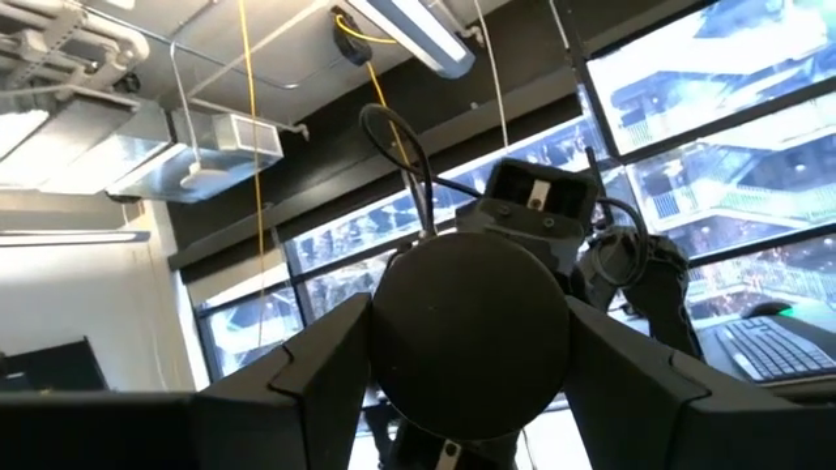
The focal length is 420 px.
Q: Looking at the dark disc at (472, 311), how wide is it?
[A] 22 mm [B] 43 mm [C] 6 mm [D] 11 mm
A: [B] 43 mm
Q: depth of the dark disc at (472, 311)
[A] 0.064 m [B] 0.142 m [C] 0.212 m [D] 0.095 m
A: [D] 0.095 m
